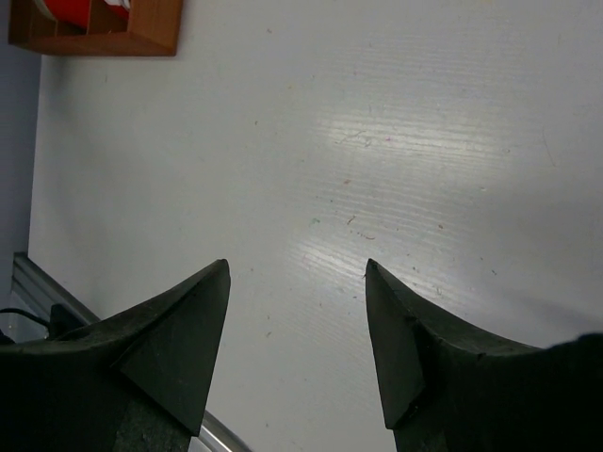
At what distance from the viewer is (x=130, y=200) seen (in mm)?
440

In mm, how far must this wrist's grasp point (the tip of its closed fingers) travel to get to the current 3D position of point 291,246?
147

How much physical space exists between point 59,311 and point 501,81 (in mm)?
621

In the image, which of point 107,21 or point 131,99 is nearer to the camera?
point 107,21

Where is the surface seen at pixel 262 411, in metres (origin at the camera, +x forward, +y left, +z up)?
(0.319, 0.041, -0.162)

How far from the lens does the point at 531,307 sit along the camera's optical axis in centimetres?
19.9

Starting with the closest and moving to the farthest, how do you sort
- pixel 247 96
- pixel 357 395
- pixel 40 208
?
pixel 357 395 → pixel 247 96 → pixel 40 208

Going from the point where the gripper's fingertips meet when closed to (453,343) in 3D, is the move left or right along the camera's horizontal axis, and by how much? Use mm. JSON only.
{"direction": "right", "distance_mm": 33}

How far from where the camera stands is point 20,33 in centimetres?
51.9

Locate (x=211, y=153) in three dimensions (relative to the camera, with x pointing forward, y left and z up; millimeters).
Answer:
(350, 93, 66)

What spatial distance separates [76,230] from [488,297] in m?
0.543

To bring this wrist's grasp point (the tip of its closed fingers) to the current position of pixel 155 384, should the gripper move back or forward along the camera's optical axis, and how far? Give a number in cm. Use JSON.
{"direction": "back", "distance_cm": 6.9}

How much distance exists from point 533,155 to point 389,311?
150mm

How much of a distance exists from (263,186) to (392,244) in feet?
0.406

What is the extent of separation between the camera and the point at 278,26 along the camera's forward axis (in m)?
0.298

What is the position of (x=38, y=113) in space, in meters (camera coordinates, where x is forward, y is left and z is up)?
(0.630, 0.467, 0.191)

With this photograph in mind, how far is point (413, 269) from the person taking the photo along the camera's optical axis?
237 mm

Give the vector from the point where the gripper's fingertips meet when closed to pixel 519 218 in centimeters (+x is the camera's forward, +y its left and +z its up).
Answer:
(5.2, -12.1, 2.1)

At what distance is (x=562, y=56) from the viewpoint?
188 millimetres

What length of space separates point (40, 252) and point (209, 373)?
64.4cm

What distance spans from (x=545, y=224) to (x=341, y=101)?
0.500ft

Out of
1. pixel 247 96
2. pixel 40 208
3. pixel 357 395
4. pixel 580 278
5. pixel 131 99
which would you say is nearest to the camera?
pixel 580 278

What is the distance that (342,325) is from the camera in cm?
27.0

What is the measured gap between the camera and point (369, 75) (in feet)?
0.827

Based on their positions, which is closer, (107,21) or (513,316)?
(513,316)

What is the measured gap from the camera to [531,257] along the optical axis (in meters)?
0.198

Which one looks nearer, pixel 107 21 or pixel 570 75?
pixel 570 75
